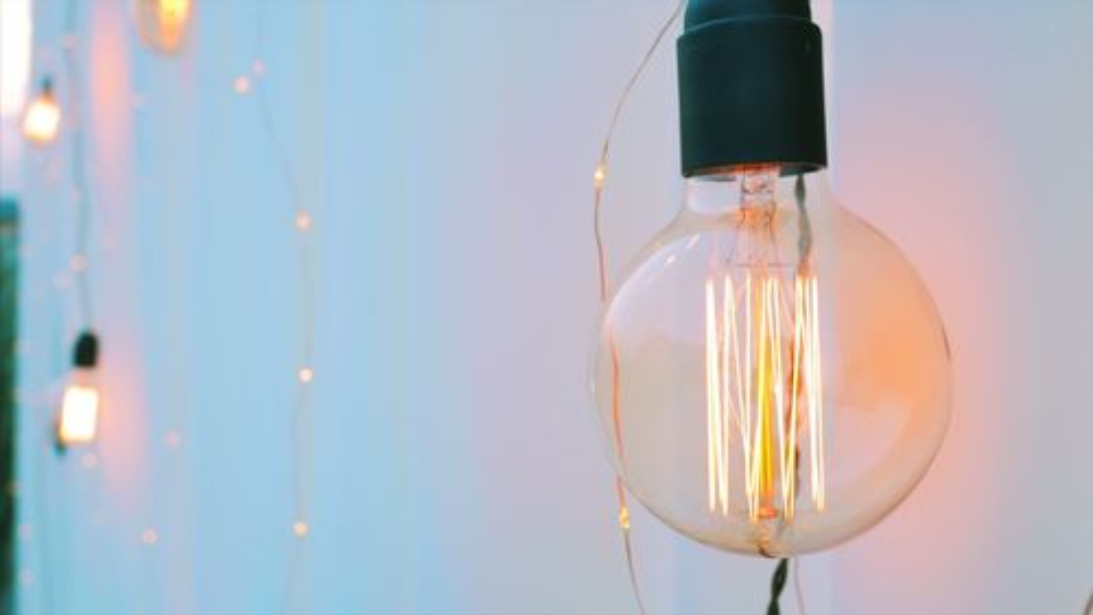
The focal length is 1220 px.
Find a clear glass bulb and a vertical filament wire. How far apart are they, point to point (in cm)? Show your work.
Clear glass bulb: at (770, 368), depth ≈ 31.7 cm
Vertical filament wire: at (764, 390), depth ≈ 31.7 cm
Difference in the image plane ≈ 0.6 cm
Depth difference = 31.7 - 31.7 = 0.0 cm
Total distance = √(difference in the image plane² + depth difference²) = √(0.6² + 0.0²) = 0.6 cm
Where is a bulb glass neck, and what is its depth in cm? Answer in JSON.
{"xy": [755, 189], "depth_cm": 33.0}
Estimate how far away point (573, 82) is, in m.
0.471
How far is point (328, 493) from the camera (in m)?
0.471
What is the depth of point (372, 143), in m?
0.478
